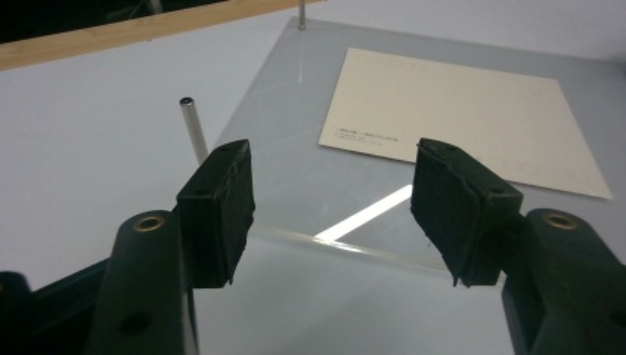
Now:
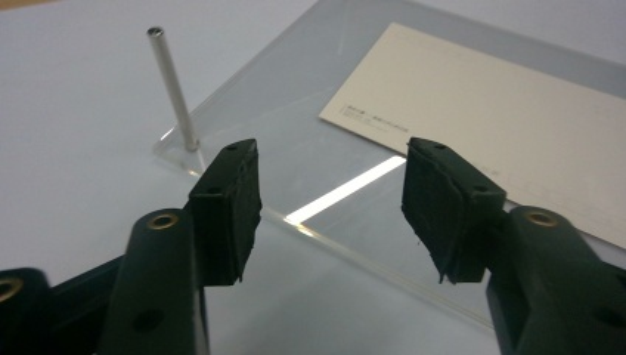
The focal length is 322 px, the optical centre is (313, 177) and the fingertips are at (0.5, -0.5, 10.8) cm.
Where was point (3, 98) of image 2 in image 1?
[19, 151]
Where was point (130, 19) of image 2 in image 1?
[138, 76]
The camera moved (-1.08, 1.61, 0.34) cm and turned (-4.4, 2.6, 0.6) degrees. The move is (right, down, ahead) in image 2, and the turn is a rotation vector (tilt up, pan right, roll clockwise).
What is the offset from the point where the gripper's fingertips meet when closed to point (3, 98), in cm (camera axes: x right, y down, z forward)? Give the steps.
In image 1: (19, 151)
Lens distortion: small
With the camera's turn undone = (19, 151) rotated by (4.4, -2.6, -0.6) degrees = (-12, 128)
Disparity in y = 128 − 98 = 30 px
Pixels from centre = 128 − 177 = -49 px
Depth = (focal length × move down − pixels from centre × move ahead) ÷ disparity = (322 × 1.61 − (-49) × 0.34) ÷ 30 = (518.42 − (-16.66)) ÷ 30 = 535.08 ÷ 30 = 17.8 cm
Right of the camera ≈ -17.3 cm
Down from the camera ≈ -4.4 cm
Offset = (right, down, depth) − fingertips = (-17.3, -4.4, 17.8) − (0.5, -0.5, 10.8) = (-17.8, -3.9, 7.0) cm
If I closed now, would that point be between the fingertips? no
